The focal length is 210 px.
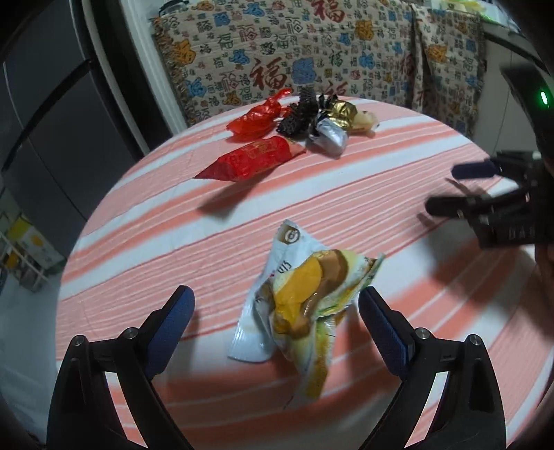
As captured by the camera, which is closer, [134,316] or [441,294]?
[441,294]

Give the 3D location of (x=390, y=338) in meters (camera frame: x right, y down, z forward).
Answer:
(0.047, 0.045, 0.070)

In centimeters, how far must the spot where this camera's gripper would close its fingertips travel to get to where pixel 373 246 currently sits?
7.7

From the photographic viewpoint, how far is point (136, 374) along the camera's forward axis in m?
0.045

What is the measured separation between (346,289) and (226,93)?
697mm

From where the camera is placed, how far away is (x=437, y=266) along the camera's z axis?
0.123 meters

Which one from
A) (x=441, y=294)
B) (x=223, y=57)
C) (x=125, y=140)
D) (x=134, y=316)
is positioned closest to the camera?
(x=441, y=294)

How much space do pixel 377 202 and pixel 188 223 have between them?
0.176m

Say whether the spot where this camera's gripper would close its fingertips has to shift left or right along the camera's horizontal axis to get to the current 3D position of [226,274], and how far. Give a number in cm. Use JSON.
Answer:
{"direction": "left", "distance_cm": 3.6}

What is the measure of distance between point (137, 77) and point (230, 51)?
0.949ft

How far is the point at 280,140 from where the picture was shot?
0.214m

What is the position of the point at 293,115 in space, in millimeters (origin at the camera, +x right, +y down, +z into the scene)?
(23, -146, 249)

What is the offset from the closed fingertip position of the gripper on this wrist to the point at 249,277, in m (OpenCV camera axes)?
(-0.018, 0.000, 0.017)

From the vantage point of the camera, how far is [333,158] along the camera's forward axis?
0.735ft

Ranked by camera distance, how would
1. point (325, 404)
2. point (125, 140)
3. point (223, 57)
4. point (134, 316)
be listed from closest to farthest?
point (325, 404), point (134, 316), point (223, 57), point (125, 140)

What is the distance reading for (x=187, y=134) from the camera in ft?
1.169

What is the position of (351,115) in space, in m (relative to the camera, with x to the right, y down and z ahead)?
(0.094, -0.139, 0.224)

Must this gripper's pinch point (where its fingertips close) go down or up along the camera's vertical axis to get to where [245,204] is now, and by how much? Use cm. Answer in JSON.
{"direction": "up", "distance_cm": 5.8}

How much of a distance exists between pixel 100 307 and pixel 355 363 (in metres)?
0.220

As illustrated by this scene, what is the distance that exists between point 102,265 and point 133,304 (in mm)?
86

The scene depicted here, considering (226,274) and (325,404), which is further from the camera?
(226,274)

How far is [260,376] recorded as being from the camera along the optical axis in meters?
0.103

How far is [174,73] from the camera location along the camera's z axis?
472 mm

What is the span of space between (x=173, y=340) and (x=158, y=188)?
0.740 ft

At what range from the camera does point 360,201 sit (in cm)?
17.6

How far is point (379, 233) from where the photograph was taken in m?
0.151

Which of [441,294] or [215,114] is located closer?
[441,294]
